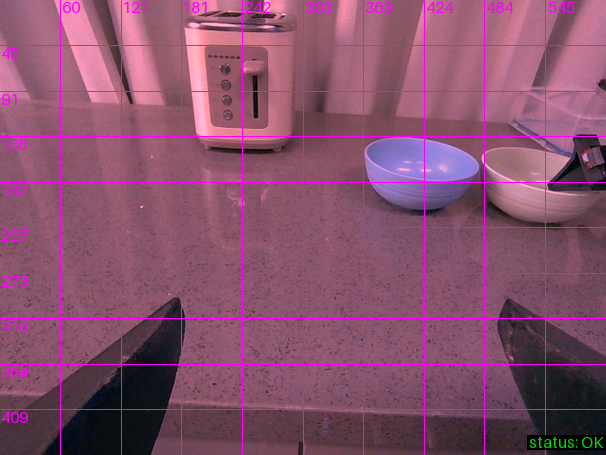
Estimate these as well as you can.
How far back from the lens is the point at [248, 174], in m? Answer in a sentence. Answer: The point at [248, 174] has a depth from the camera of 0.527 meters.
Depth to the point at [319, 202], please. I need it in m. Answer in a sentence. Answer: The camera sees the point at [319, 202] at a depth of 0.463 meters.
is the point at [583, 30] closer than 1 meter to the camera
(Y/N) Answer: Y
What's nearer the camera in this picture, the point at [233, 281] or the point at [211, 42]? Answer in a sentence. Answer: Of the point at [233, 281] and the point at [211, 42], the shallower in depth is the point at [233, 281].
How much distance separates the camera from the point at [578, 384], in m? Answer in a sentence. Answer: Relative to the camera, the point at [578, 384] sits at a depth of 0.075 meters.
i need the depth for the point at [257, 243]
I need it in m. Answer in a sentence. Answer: The range from the camera to the point at [257, 243] is 0.385 meters.
